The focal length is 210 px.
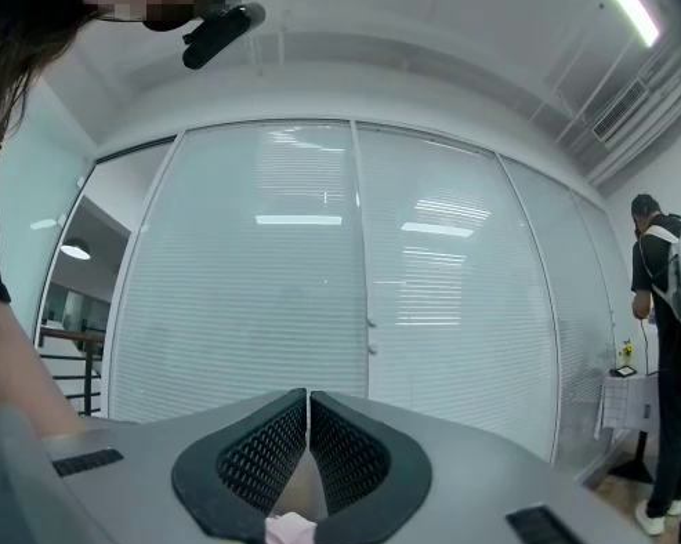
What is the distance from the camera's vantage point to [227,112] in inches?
43.06

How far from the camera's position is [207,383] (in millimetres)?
582

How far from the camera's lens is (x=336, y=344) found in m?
0.705

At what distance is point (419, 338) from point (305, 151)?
40.76 inches

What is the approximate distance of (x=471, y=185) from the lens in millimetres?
1114

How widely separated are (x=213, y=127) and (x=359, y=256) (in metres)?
1.216

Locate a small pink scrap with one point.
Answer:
[290,541]

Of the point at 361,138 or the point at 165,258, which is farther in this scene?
the point at 361,138

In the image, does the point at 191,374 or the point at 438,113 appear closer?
the point at 191,374

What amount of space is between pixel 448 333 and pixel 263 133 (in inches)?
54.20

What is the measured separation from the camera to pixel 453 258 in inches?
35.57

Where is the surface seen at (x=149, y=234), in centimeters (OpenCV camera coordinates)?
(-88.6, -19.8, 73.9)

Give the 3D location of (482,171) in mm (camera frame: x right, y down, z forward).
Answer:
(930, -646, 1191)

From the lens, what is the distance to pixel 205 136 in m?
0.996

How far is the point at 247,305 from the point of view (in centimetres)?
70.4

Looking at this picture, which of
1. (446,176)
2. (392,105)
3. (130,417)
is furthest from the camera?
(392,105)

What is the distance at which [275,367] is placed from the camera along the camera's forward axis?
0.643m

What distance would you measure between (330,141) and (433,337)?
1090mm
